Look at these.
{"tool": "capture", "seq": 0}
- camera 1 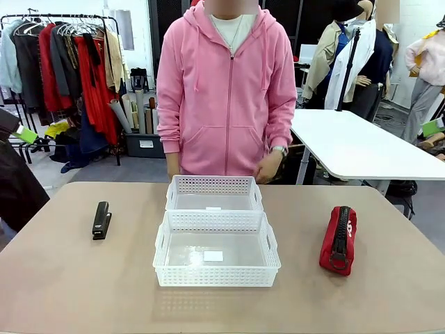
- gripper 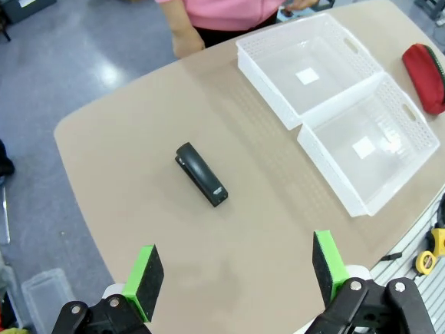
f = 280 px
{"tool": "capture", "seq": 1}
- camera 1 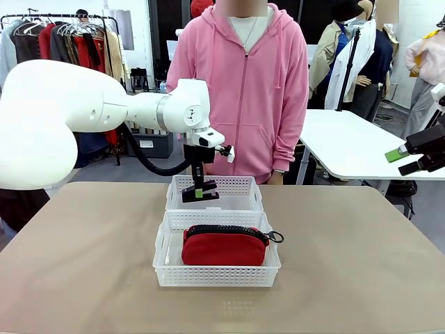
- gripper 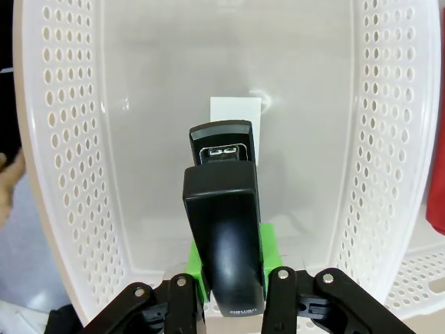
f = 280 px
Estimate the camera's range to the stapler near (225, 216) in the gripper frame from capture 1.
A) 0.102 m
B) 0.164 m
A
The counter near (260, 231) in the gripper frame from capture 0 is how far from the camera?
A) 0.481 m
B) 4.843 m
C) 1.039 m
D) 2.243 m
A
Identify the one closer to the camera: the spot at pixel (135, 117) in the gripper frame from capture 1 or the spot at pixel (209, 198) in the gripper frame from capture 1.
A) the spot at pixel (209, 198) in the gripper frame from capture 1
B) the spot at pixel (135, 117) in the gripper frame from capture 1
A
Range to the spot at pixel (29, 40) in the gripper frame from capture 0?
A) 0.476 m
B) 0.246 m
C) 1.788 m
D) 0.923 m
C
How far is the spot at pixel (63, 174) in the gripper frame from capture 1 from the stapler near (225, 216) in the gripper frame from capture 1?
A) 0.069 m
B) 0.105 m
B
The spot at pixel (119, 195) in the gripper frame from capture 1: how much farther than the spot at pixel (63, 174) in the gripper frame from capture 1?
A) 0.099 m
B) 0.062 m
B
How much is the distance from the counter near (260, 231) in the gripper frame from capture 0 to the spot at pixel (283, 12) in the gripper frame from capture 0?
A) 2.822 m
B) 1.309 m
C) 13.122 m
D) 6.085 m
B
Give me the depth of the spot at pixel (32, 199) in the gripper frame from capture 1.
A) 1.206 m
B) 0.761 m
A
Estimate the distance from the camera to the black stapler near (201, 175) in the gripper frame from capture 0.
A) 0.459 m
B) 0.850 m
A
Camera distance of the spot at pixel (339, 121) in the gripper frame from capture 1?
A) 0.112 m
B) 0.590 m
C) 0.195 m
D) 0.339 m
C
